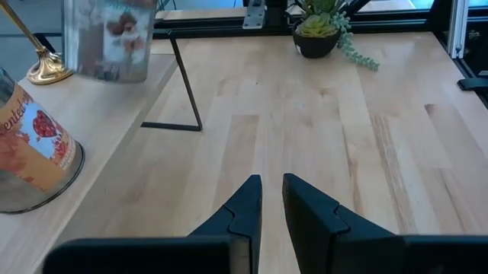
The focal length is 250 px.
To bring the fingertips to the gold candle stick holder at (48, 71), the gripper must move 10 inches to the left, 1 inch up and 9 inches forward.
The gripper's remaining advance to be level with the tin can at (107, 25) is 6 inches.
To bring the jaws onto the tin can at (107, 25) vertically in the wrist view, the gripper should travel 3 inches up.
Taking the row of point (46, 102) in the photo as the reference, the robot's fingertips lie below it.
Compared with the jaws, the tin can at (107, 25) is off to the left.
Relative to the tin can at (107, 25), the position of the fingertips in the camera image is lower.
